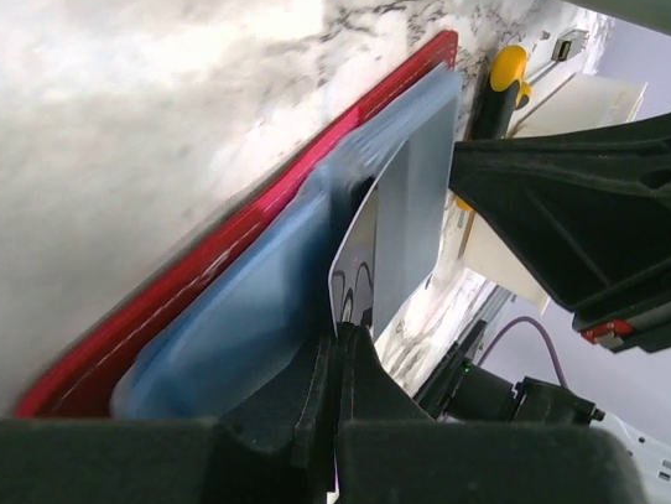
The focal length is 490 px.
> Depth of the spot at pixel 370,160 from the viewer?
13.4 cm.
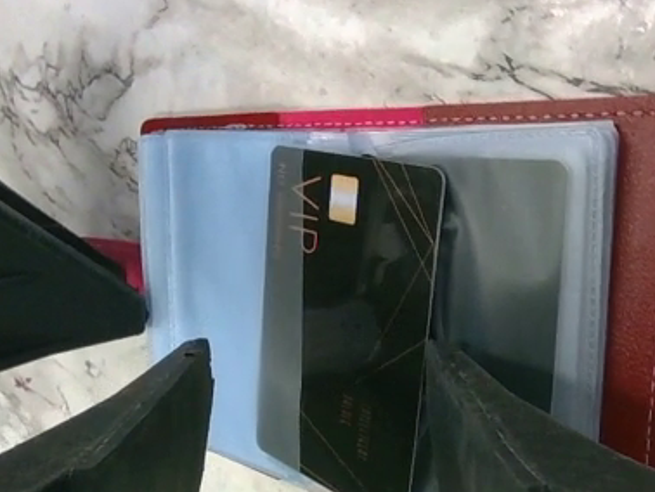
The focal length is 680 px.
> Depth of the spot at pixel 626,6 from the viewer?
12.9 cm.
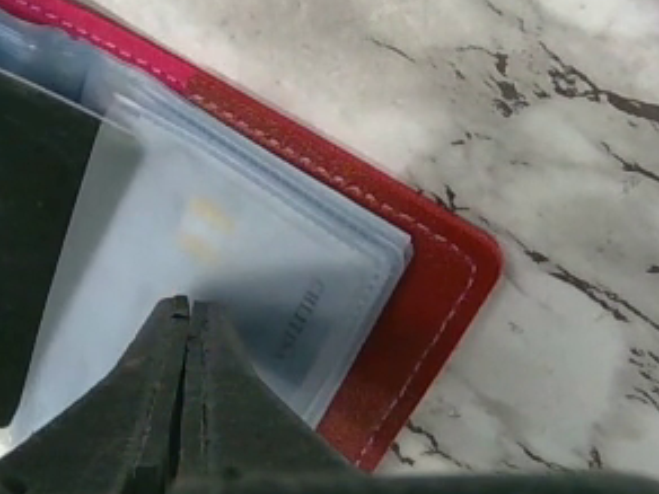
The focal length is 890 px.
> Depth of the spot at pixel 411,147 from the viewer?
13.5 cm.
